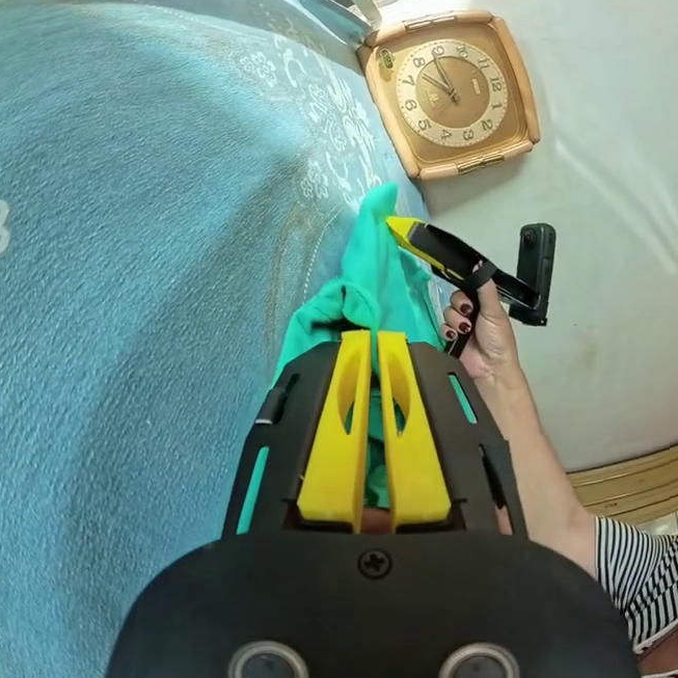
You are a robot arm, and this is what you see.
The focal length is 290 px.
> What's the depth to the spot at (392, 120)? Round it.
0.51 m
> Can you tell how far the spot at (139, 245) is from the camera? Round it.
0.08 m
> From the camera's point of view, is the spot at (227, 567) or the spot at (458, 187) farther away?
The spot at (458, 187)
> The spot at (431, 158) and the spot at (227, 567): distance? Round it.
0.74 m
